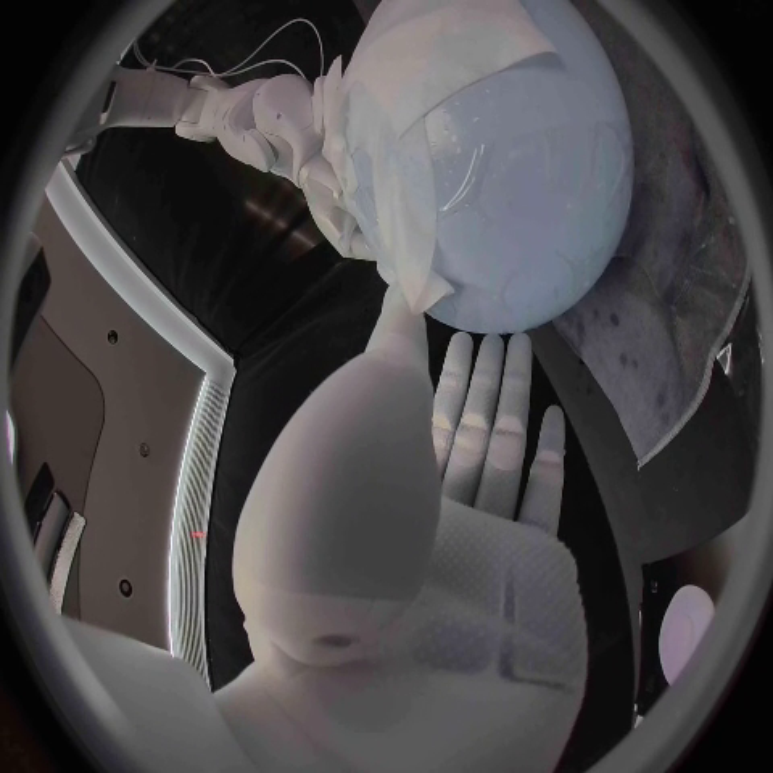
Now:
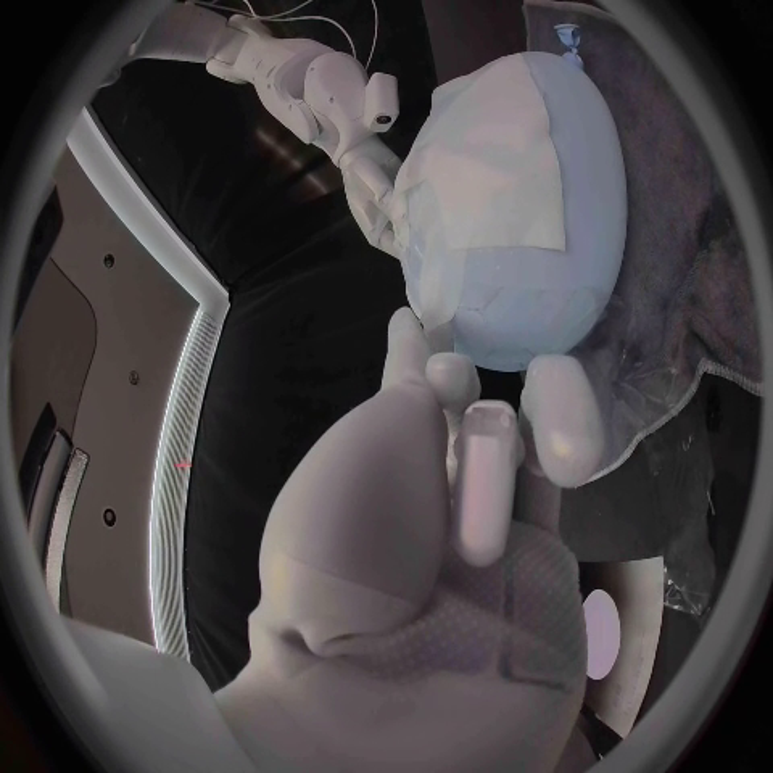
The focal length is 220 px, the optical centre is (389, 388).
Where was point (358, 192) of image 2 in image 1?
[320, 201]
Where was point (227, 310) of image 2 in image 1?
[234, 375]
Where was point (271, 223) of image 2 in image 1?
[266, 284]
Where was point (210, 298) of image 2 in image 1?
[215, 366]
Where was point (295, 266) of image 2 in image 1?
[294, 323]
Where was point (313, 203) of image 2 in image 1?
[302, 258]
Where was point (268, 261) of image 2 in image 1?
[267, 323]
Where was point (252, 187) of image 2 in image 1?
[243, 252]
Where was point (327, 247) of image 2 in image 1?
[322, 298]
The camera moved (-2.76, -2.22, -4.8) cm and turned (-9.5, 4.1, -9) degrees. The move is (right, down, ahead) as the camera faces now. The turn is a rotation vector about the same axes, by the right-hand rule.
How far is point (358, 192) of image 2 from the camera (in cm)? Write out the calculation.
In image 1: (320, 201)
Lens distortion: too large to triangulate
Depth by eye ≈ 21.2 cm
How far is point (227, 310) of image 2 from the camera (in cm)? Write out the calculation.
In image 1: (234, 375)
Lens distortion: too large to triangulate
Depth by eye ≈ 133.1 cm
